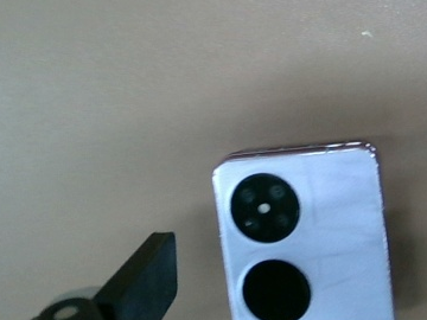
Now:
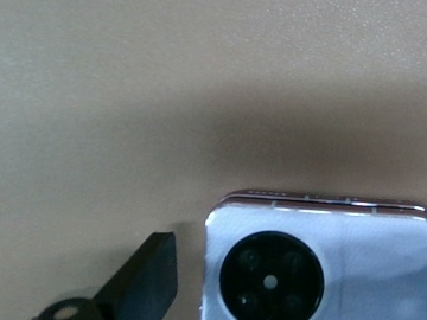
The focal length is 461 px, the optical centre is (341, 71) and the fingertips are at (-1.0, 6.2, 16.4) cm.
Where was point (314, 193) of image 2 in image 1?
[287, 145]
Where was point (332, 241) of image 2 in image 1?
[301, 174]
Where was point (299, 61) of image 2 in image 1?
[260, 53]
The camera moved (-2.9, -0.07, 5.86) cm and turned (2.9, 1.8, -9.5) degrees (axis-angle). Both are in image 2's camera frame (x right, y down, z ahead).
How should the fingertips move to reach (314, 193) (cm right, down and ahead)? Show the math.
Same point in image 1: (287, 145)
Lens distortion: small
Without the rotation = (287, 145) rotated by (-2.9, -1.8, 9.5) degrees = (258, 158)
Disparity in x = 258 - 314 = -56 px
Pixels from centre = 258 - 341 = -83 px
Depth = (focal length * move right - pixels from centre * move ahead) / disparity = (461 * (-2.9) - (-83) * 5.86) / (-56) = (-1336.9 - (-486.38)) / (-56) = -850.52 / (-56) = 15.2 cm
Right of the camera = (x - centre x) * depth / focal length = (314 - 341) * 15.2 / 461 = -0.9 cm
Down from the camera = (y - centre y) * depth / focal length = (193 - 71) * 15.2 / 461 = 4.0 cm
From the fingertips = (right, down, depth) - fingertips = (-0.9, 4.0, 15.2) - (-1.0, 6.2, 16.4) = (0.1, -2.2, -1.2) cm
Between the fingers? no
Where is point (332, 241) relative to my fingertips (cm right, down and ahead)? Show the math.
Same point in image 1: (301, 174)
Lens distortion: small
Without the rotation = (301, 174) rotated by (-2.9, -1.8, 9.5) degrees = (267, 190)
Disparity in x = 267 - 332 = -65 px
Pixels from centre = 267 - 341 = -74 px
Depth = (focal length * move right - pixels from centre * move ahead) / disparity = (461 * (-2.9) - (-74) * 5.86) / (-65) = (-1336.9 - (-433.64)) / (-65) = -903.26 / (-65) = 13.9 cm
Right of the camera = (x - centre x) * depth / focal length = (332 - 341) * 13.9 / 461 = -0.3 cm
Down from the camera = (y - centre y) * depth / focal length = (241 - 71) * 13.9 / 461 = 5.1 cm
From the fingertips = (right, down, depth) - fingertips = (-0.3, 5.1, 13.9) - (-1.0, 6.2, 16.4) = (0.7, -1.1, -2.5) cm
Between the fingers? maybe
